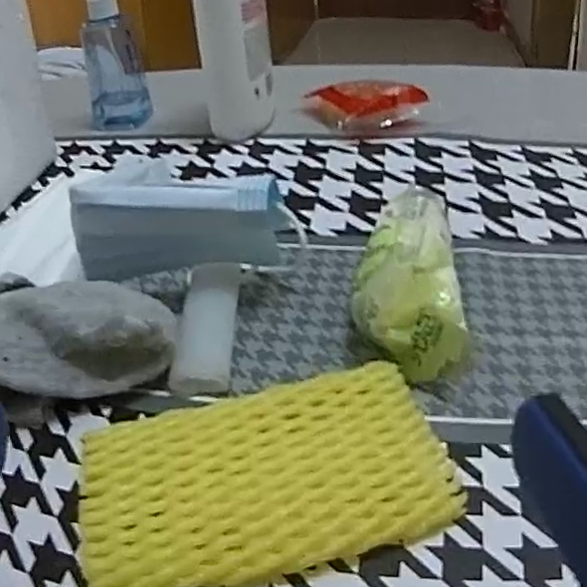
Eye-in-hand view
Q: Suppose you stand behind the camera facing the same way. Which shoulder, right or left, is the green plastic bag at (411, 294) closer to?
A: Right.
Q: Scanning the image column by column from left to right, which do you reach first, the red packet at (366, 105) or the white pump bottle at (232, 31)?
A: The white pump bottle.
